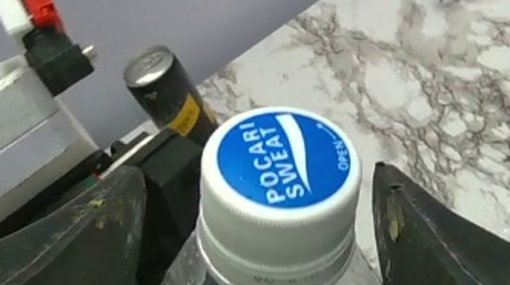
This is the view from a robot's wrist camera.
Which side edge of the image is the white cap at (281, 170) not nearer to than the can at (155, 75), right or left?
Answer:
Left
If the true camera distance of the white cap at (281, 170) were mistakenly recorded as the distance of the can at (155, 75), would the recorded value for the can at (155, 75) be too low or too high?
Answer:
Too low
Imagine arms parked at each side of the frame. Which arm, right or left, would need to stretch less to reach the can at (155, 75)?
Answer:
Left
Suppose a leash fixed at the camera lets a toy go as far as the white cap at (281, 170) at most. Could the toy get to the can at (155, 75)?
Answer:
No
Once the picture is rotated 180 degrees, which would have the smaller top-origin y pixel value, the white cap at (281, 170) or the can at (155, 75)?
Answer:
The white cap
